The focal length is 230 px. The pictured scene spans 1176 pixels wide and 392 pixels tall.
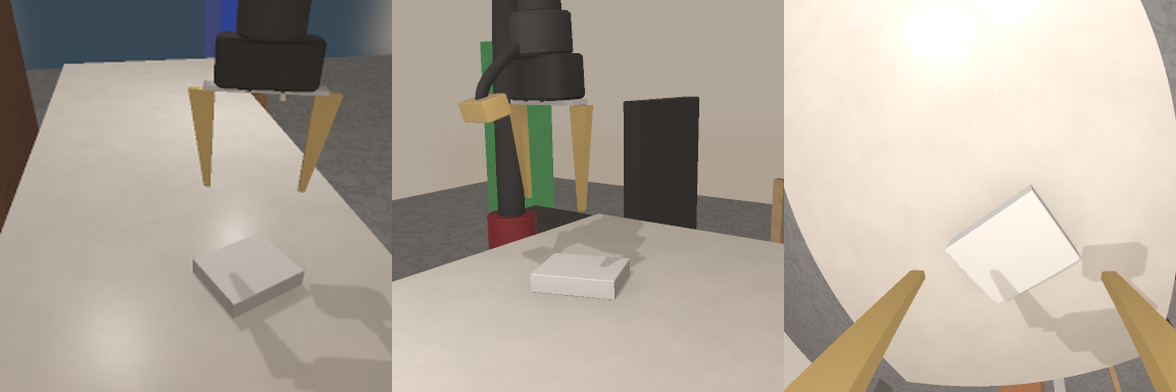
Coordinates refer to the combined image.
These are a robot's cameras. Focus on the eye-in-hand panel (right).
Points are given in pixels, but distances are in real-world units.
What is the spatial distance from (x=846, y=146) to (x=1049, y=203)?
242 mm

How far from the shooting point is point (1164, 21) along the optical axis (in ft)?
2.343

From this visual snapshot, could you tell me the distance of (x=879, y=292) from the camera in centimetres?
30.0

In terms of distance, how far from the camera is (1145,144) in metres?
0.187

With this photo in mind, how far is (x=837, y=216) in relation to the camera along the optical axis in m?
0.271

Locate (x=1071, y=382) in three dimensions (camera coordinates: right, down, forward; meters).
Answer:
(0.867, 1.920, 1.642)

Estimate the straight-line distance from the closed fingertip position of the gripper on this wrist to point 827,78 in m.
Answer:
0.306

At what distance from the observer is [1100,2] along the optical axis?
0.150 metres

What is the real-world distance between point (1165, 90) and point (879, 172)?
32.8 centimetres

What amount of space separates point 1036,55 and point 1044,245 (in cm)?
18.4

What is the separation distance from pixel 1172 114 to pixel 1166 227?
135 millimetres

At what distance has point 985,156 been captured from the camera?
219 mm

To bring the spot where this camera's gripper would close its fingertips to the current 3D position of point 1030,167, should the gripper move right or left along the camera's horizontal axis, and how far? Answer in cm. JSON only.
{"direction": "right", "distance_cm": 3.0}

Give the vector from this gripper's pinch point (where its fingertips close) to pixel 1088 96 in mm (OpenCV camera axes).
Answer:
(83, -143, 61)

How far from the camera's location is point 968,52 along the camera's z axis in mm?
191

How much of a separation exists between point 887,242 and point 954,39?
0.796 ft

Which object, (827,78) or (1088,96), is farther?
(827,78)

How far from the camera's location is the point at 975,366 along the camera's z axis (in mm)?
327

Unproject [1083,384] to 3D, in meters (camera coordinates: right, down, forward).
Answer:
(1.025, 2.013, 1.645)

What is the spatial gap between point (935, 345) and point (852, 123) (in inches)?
13.81

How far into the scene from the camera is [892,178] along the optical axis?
241mm

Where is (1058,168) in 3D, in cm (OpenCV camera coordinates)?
(7.6, -2.6, 21.0)
